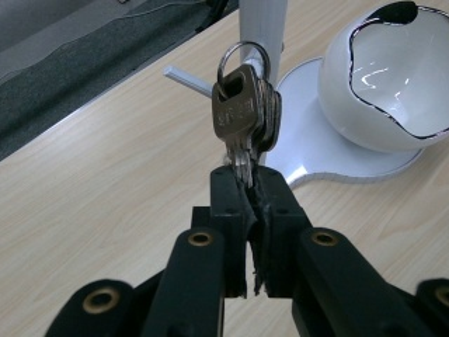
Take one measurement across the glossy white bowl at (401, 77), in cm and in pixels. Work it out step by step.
True span: about 12.4 cm
Edge pixels: (351, 24), (447, 136)
Span in the image = sqrt((447 - 351)^2 + (136 - 24)^2) = 148 px
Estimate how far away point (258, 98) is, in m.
0.108
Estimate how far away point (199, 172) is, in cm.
33.0
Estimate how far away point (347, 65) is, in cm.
25.1
